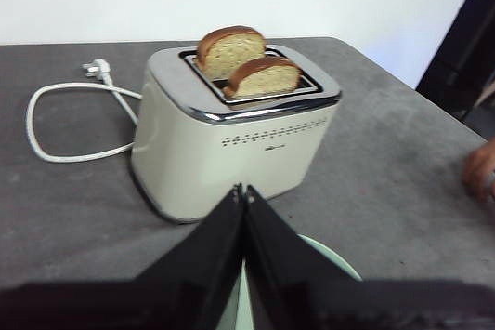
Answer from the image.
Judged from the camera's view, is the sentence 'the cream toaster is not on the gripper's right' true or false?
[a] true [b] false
a
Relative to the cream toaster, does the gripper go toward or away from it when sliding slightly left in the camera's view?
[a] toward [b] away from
a
